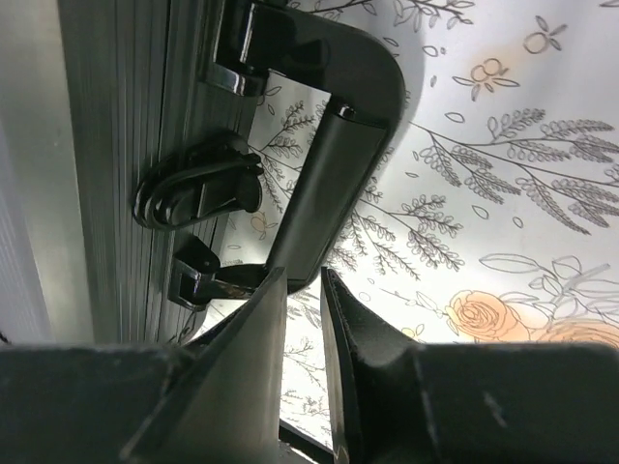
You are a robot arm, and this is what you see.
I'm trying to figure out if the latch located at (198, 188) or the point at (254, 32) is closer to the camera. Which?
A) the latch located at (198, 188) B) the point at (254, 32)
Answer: B
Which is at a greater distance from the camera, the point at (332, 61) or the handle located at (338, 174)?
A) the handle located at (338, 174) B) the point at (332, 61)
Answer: A
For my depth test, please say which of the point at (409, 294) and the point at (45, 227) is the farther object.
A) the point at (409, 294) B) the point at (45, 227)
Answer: A
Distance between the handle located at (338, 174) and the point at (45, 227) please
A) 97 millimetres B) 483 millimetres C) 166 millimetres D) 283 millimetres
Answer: A
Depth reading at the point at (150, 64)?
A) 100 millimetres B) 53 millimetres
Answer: A
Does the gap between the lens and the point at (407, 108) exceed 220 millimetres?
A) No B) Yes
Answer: A
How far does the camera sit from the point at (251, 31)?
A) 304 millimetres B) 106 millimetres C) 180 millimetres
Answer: B
